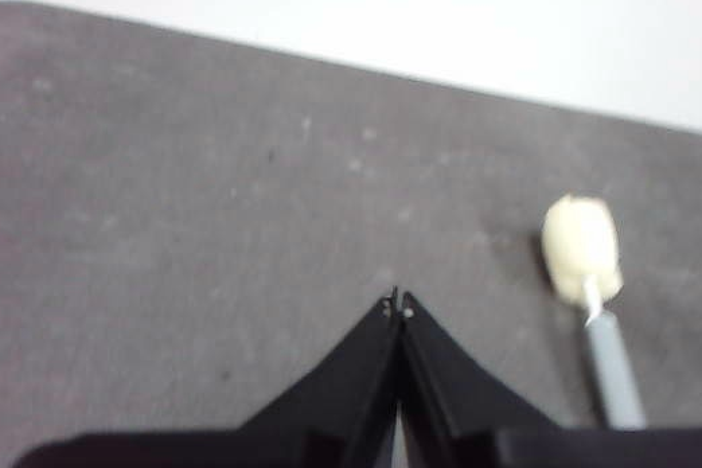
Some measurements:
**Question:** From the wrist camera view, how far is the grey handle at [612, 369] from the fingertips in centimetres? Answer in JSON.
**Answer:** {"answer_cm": 29}

